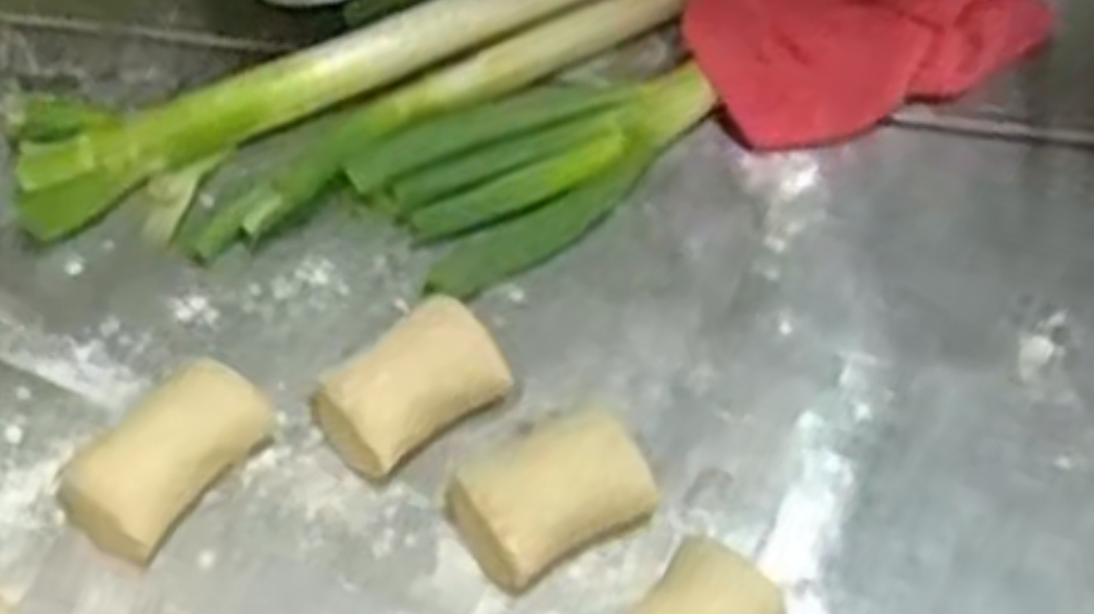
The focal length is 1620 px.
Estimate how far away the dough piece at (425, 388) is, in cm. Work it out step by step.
Endpoints: (327, 439), (490, 331)
Physical size ~ 8.0 cm
Apparent size = sqrt((490 - 327)**2 + (439 - 331)**2) = 196 px
Depth = focal length * physical size / apparent size = 1620 * 8.0 / 196 = 66.1 cm
